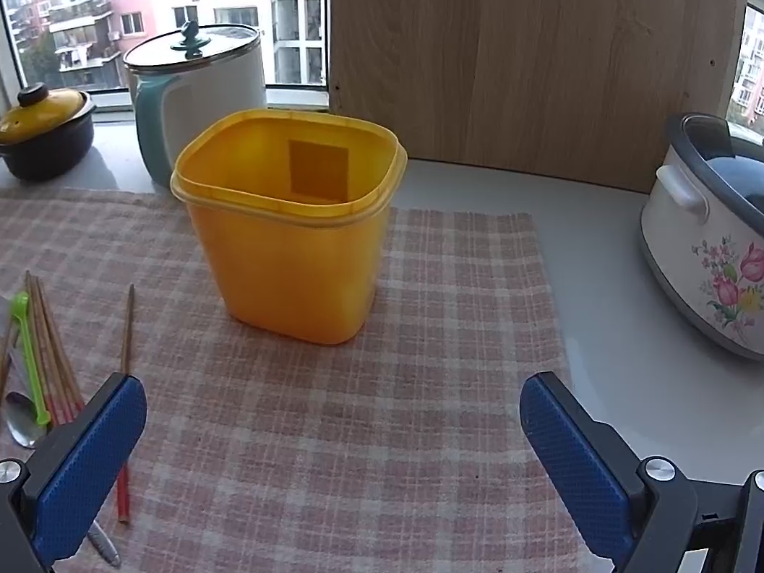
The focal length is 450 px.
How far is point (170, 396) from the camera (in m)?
0.306
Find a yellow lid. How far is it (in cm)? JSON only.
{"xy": [39, 110], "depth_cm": 49.7}
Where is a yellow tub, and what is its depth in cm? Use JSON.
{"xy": [308, 208], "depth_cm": 23.9}
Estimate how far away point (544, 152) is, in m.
0.512
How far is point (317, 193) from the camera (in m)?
0.366
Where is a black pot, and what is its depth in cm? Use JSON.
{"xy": [51, 152], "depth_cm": 51.3}
